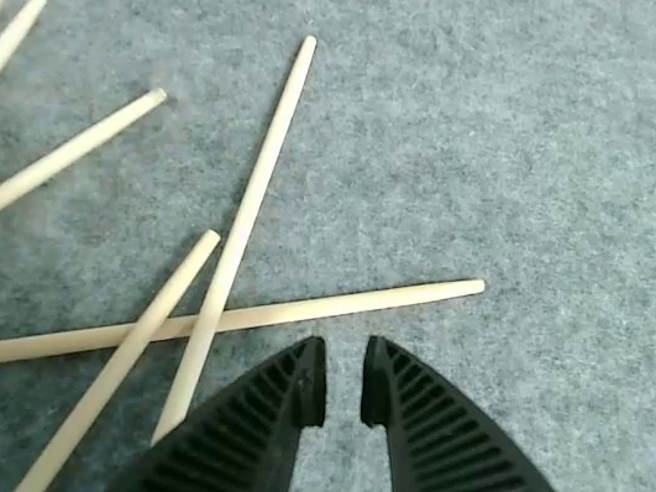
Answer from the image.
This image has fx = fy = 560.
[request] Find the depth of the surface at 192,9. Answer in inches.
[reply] 8.1 in.
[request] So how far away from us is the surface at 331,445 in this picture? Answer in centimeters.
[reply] 15.4 cm.
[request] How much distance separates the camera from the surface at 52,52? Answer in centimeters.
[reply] 18.8 cm.
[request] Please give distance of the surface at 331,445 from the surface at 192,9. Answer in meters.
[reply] 0.158 m.
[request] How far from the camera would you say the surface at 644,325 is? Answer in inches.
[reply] 7.3 in.
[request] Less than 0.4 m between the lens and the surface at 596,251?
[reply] Yes.
